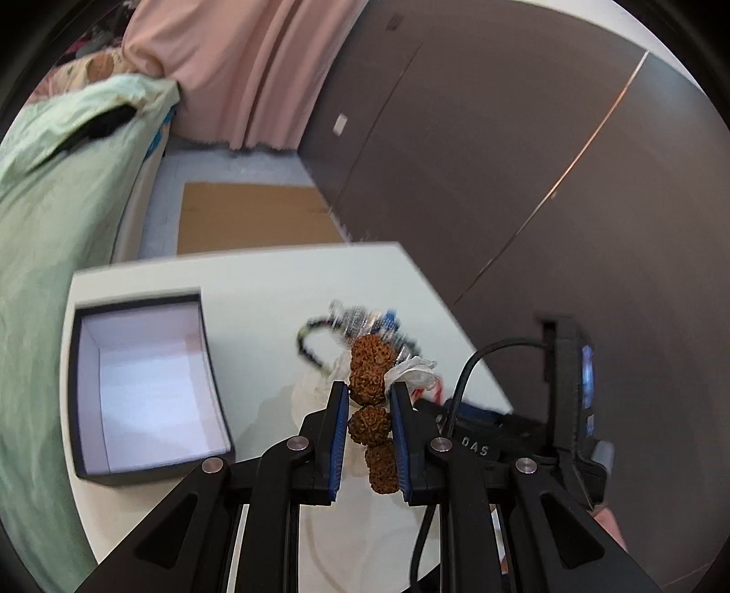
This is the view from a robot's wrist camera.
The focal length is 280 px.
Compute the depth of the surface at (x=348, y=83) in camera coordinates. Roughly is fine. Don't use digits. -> one thousand eight millimetres
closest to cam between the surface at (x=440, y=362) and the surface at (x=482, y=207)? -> the surface at (x=440, y=362)
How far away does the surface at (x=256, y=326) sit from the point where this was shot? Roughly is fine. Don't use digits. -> two hundred forty millimetres
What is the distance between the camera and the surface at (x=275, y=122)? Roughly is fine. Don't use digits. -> one thousand two hundred eighteen millimetres
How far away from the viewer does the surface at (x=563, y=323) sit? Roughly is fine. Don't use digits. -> one hundred forty-three millimetres
